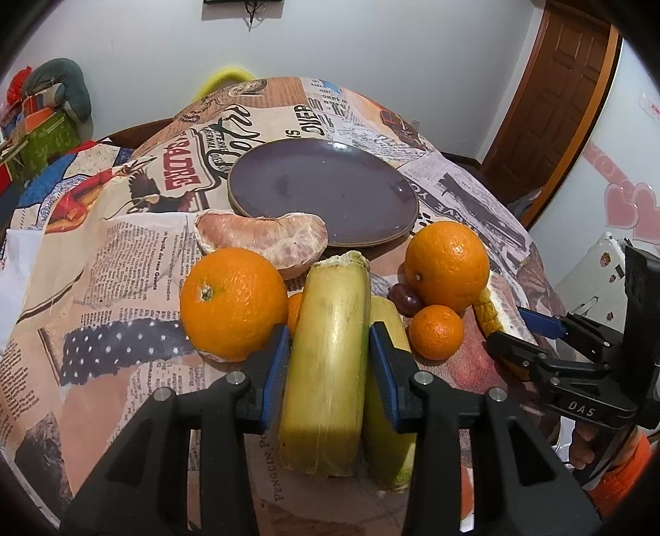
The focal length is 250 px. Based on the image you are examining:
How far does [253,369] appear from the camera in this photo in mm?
81

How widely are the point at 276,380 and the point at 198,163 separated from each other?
0.937ft

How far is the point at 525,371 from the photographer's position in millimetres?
131

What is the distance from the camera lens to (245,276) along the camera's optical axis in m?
0.120

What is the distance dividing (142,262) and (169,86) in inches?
55.23

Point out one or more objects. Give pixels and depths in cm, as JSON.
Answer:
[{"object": "corn cob", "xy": [328, 363], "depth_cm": 9.6}]

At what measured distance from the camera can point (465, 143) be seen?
1836mm

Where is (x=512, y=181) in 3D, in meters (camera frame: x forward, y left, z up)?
(1.637, -1.516, 0.709)

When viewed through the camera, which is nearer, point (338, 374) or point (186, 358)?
point (338, 374)

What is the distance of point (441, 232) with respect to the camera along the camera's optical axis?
0.157 m

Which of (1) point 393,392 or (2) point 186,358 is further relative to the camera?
(2) point 186,358

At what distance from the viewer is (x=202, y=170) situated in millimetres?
251

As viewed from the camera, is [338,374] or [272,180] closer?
[338,374]

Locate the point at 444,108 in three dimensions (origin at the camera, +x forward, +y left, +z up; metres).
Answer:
(1.507, -0.856, 1.192)

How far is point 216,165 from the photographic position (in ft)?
0.867

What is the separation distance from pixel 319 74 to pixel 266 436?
1.569 meters

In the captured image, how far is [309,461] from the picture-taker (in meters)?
0.074

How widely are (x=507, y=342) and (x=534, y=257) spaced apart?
0.829 feet
